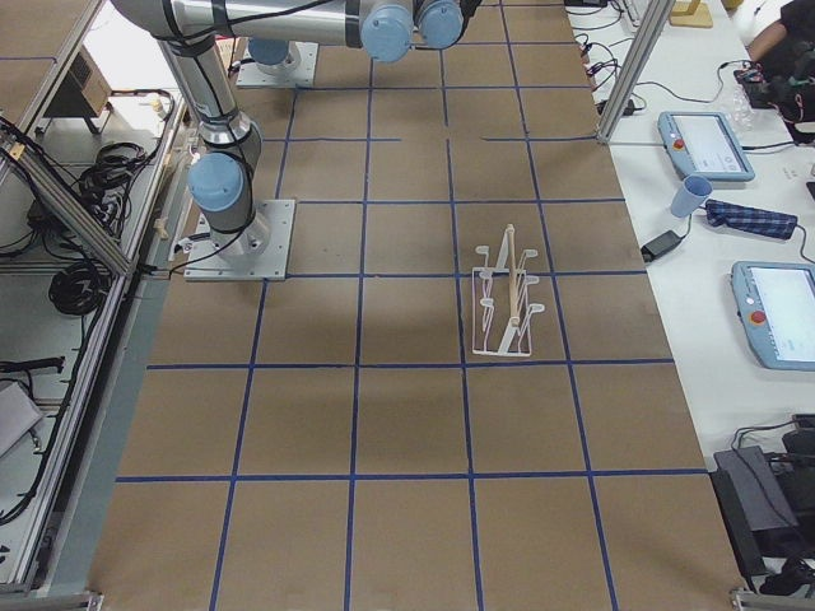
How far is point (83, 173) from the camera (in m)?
2.213
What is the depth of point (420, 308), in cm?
113.6
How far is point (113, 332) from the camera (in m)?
1.889
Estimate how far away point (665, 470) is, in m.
0.948
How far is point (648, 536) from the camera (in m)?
0.886
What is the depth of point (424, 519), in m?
0.905
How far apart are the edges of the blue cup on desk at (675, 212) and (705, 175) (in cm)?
12.7
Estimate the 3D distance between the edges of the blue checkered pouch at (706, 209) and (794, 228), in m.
0.236
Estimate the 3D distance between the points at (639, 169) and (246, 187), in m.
1.163
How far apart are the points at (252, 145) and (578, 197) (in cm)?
86.6
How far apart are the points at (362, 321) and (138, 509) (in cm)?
58.6
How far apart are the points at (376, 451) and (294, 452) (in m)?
0.169
